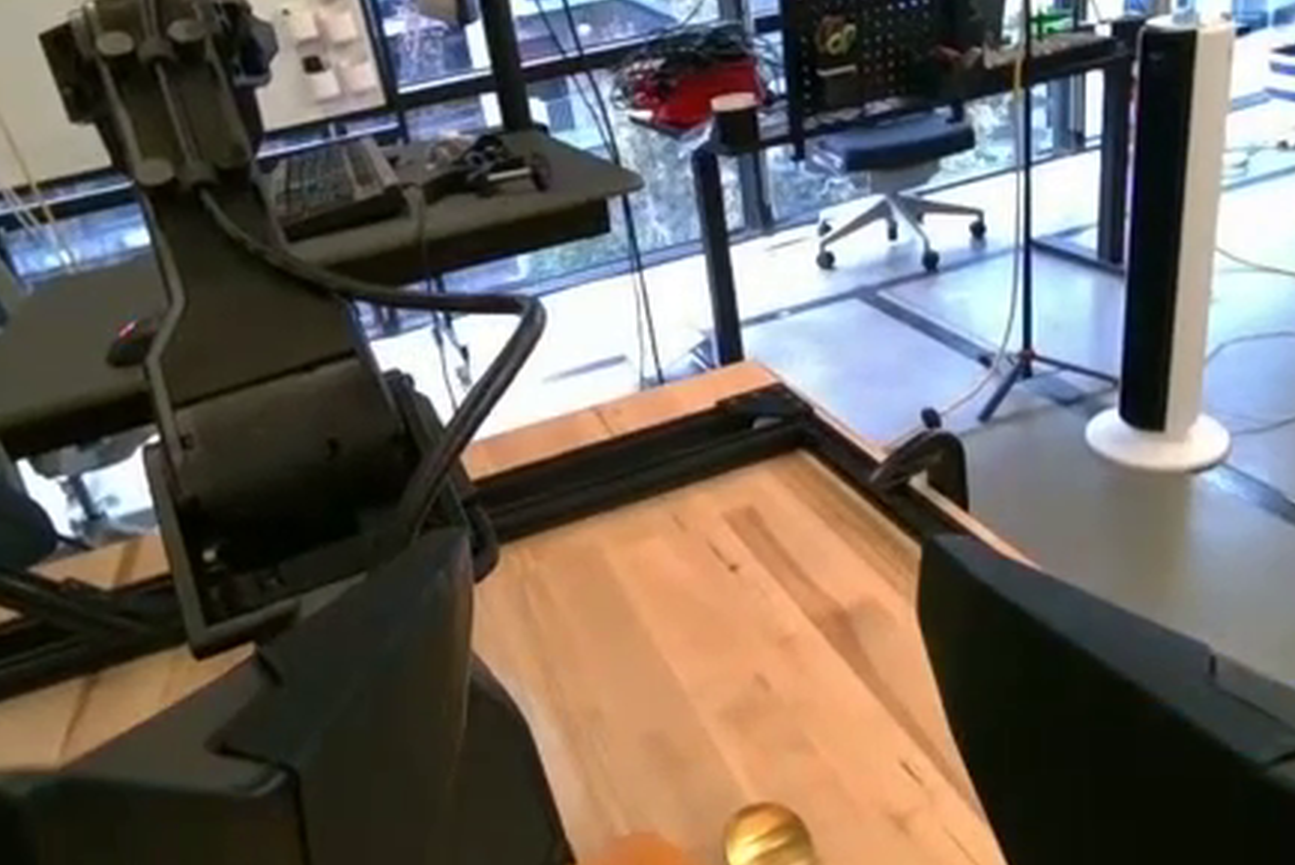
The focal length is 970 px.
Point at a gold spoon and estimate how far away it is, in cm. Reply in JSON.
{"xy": [767, 836], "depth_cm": 42.4}
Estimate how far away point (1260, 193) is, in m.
3.676
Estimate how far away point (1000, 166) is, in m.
3.785
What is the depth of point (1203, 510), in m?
2.008
